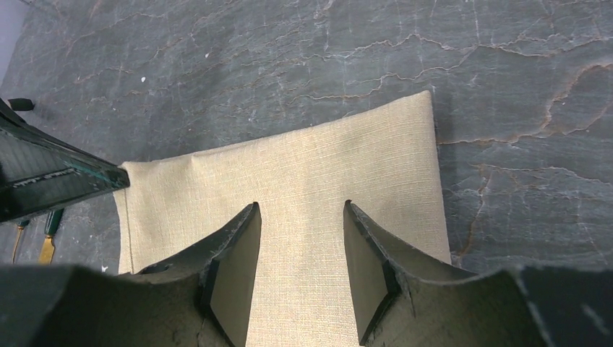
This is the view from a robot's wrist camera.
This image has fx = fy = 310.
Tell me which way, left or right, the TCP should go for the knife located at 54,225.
The answer is left.
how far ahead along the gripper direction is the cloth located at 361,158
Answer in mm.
45 millimeters in the pointing direction.
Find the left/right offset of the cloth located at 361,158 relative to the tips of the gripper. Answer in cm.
Estimate: 3.5 centimeters to the right.
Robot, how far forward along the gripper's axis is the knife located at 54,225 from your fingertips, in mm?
102 millimeters.
